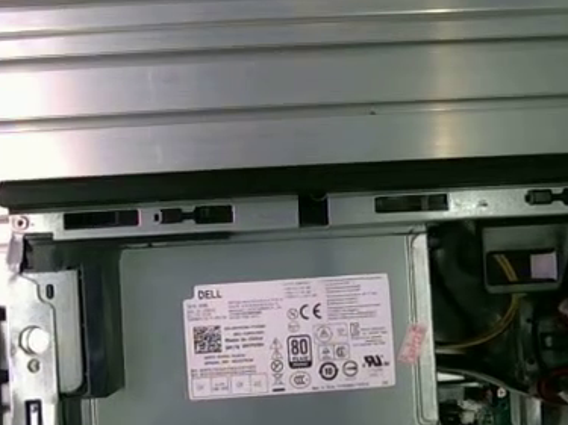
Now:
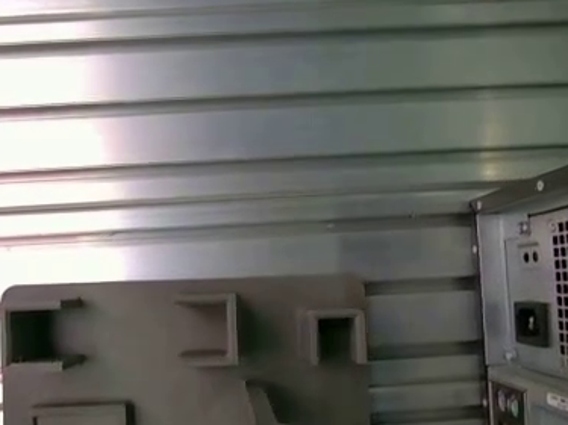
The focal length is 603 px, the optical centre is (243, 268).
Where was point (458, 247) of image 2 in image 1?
hidden
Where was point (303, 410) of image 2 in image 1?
out of view
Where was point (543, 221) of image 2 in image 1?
hidden
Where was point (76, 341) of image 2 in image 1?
out of view
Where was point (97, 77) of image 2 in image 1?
out of view
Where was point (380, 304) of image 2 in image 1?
hidden
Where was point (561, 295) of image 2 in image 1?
hidden
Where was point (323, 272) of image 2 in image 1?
out of view
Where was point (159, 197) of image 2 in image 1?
out of view
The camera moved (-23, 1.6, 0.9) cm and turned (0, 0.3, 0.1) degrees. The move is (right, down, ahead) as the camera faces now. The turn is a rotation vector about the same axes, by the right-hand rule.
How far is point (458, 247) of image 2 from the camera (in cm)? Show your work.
Same point in image 1: hidden, so can't triangulate
Estimated depth ≈ 36.9 cm
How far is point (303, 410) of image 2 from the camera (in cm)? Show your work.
Same point in image 1: out of view, so can't triangulate
Estimated depth ≈ 35.8 cm
